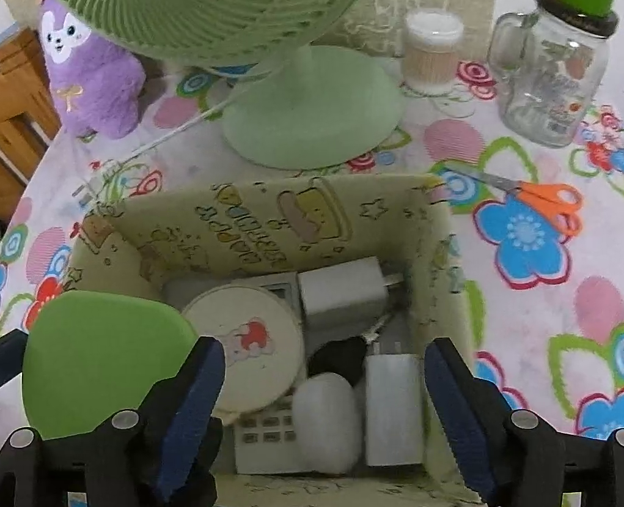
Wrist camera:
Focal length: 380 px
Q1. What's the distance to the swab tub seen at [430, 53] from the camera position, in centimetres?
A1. Along the camera's viewing axis, the swab tub seen at [430, 53] is 29.6 centimetres out.

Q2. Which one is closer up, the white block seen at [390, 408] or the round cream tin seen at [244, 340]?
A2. For the white block seen at [390, 408] versus the round cream tin seen at [244, 340], closer to the camera is the white block.

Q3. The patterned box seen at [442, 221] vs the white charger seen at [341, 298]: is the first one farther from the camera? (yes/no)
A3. No

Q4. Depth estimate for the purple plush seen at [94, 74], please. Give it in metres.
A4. The purple plush seen at [94, 74] has a depth from the camera of 0.311 metres.

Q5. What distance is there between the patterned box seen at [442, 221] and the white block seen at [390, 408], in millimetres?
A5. Between the patterned box seen at [442, 221] and the white block seen at [390, 408], the distance is 91 millimetres.

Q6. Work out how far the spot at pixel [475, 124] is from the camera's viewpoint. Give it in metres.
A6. Seen from the camera, the spot at pixel [475, 124] lies at a depth of 0.314 metres.

